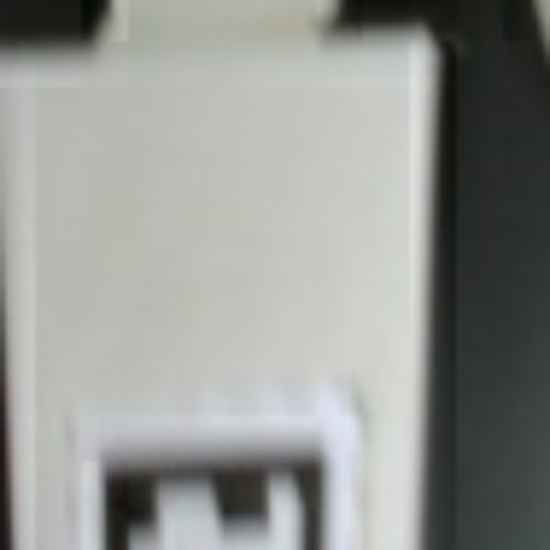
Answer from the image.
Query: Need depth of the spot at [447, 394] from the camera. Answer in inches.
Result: around 5.0 in
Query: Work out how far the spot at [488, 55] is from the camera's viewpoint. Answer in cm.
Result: around 11.8 cm
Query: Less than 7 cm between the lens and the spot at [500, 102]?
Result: no
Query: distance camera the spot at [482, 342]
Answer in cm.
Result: around 12.5 cm
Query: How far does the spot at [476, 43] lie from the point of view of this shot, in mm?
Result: around 118 mm
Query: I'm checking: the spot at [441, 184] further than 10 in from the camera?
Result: no
